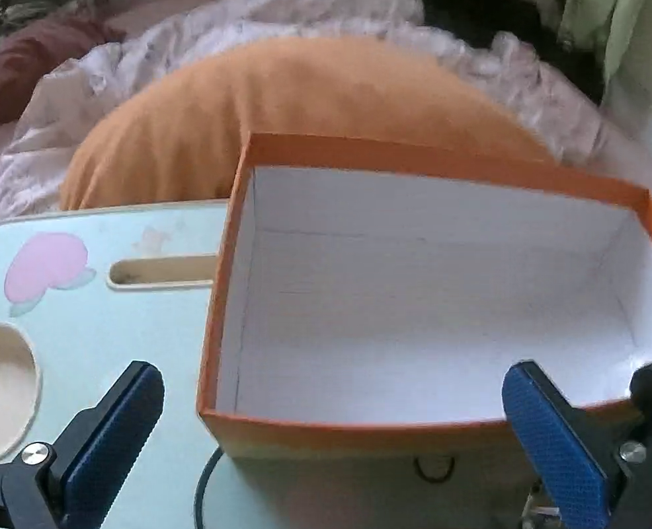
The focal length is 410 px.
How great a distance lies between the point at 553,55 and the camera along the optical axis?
0.805 meters

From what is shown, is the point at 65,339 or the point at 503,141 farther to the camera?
the point at 503,141

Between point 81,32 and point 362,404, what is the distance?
961 millimetres

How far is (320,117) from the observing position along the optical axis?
0.254 m

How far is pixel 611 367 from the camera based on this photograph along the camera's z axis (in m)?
0.186

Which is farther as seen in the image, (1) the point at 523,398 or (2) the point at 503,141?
(2) the point at 503,141

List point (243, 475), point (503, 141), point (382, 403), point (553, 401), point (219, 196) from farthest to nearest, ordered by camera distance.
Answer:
1. point (503, 141)
2. point (219, 196)
3. point (382, 403)
4. point (243, 475)
5. point (553, 401)

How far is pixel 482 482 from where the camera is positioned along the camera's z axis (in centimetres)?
15.2

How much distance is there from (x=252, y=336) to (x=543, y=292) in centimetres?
16.4

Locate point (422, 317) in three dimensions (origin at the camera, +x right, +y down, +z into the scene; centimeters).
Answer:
(4.8, 2.7, 19.8)

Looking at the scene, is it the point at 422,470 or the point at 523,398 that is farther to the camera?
the point at 422,470

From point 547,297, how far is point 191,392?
0.196 metres

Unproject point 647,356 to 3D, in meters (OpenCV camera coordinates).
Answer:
(0.190, 0.057, 0.182)

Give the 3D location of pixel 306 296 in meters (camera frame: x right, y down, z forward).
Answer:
(-0.010, 0.016, 0.199)

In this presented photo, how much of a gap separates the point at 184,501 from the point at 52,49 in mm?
870

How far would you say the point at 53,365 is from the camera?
16.3 cm

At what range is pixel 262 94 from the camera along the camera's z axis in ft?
0.846

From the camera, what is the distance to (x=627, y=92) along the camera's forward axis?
828 millimetres

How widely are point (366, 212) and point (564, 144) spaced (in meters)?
0.567

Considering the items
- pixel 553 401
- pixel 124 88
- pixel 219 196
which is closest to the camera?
pixel 553 401

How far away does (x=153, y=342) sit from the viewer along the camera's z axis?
0.591 feet

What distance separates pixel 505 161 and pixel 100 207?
24.4 centimetres

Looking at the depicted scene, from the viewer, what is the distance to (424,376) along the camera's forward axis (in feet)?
0.590
